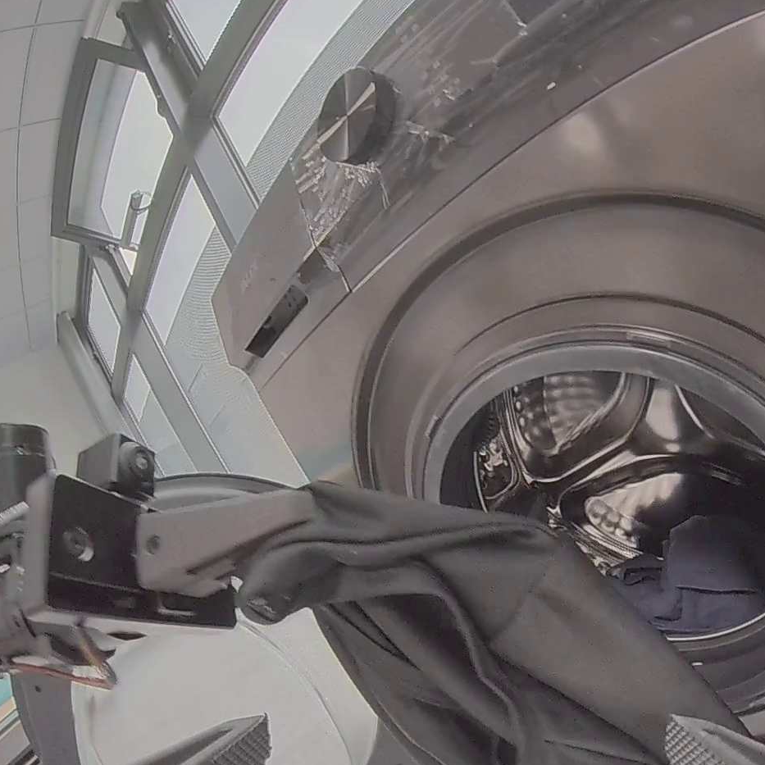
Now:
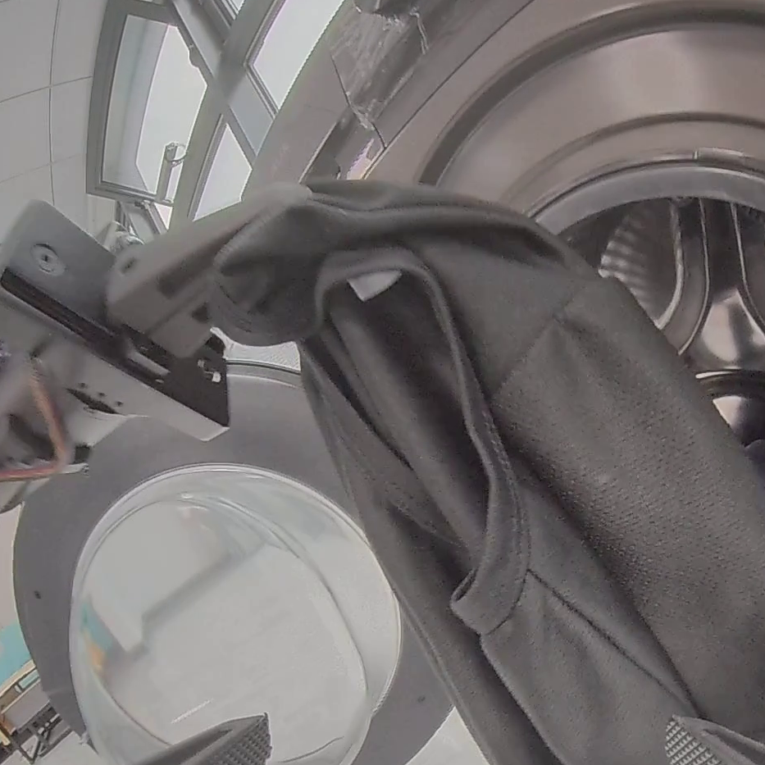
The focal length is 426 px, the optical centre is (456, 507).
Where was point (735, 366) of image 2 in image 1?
[675, 447]
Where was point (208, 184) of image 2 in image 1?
[172, 232]
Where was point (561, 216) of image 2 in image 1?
[509, 375]
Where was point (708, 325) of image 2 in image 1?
[650, 408]
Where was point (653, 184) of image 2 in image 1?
[590, 358]
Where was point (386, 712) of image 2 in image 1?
out of view
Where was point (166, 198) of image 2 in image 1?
[131, 243]
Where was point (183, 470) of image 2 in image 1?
hidden
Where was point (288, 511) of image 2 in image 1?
hidden
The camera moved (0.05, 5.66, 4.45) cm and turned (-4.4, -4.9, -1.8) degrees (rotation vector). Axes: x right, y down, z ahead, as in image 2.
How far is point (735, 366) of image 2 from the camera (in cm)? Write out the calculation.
In image 1: (675, 447)
Lens distortion: too large to triangulate
Depth ≈ 41.4 cm
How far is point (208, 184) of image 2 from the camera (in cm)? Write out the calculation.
In image 1: (172, 232)
Lens distortion: too large to triangulate
Depth ≈ 151.9 cm
